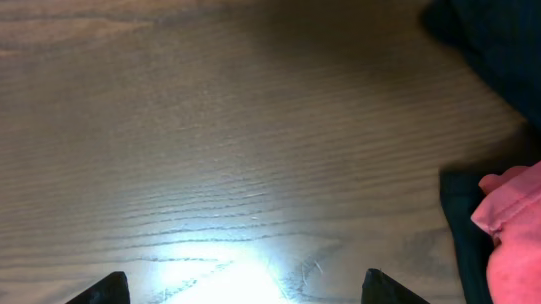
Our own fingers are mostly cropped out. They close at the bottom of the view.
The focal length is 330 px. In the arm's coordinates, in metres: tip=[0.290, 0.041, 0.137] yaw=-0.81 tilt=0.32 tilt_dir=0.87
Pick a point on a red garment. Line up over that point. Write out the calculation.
Red garment: pixel (520, 213)
Where the gripper would land: (250, 203)
Offset right in the image ≈ 0.166 m
Offset up in the image ≈ 0.003 m
Image right, in the arm's axes = (cos(yaw), sin(yaw)) = (cos(-0.81), sin(-0.81)) = (0.689, -0.724)
Image up, in the arm's axes = (-sin(yaw), cos(yaw)) = (0.724, 0.689)
Move = offset right · image right + offset up · image up = 0.166 · (0.689, -0.724) + 0.003 · (0.724, 0.689) = (0.117, -0.118) m
New position = tip + move = (0.290, 0.041) + (0.117, -0.118) = (0.407, -0.077) m
Distance to move = √(0.117² + (-0.118)²) = 0.166 m
Lined up before the move (within 0.02 m)? 0.166 ≥ 0.02, so no
